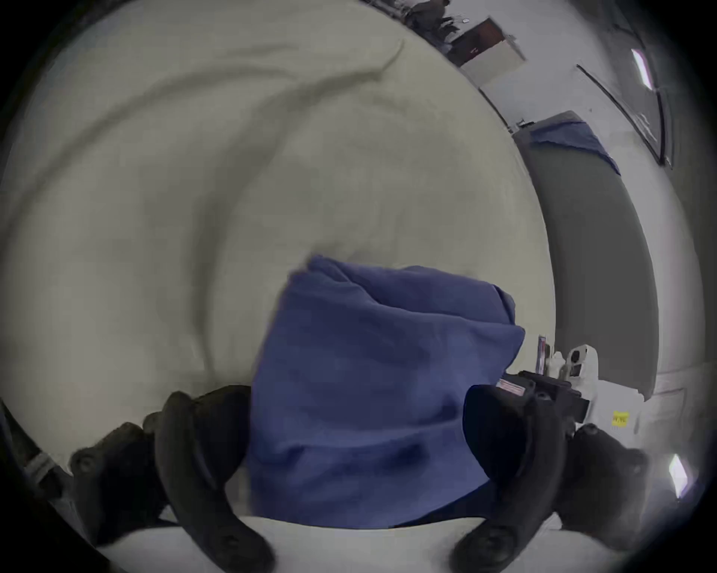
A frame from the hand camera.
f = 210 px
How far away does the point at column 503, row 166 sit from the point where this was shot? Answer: 38.7 cm
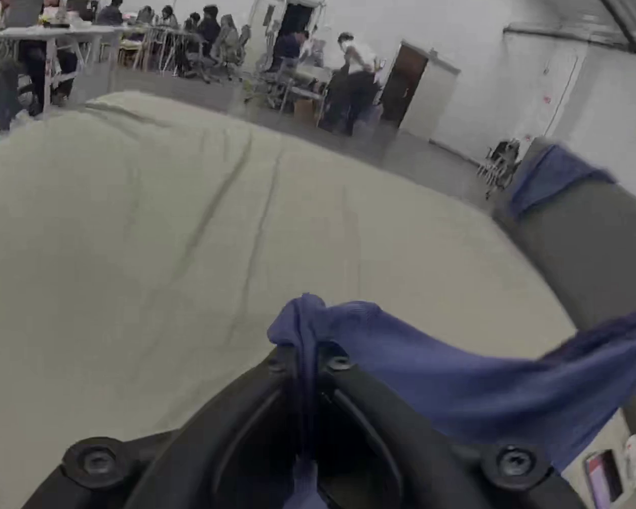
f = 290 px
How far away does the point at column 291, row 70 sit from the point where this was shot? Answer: 313.0 cm
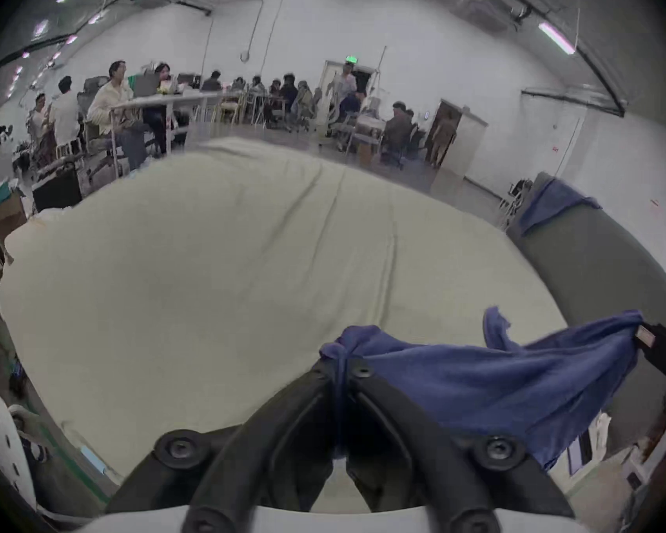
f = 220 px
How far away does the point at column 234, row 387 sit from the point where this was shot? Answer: 27.1 cm
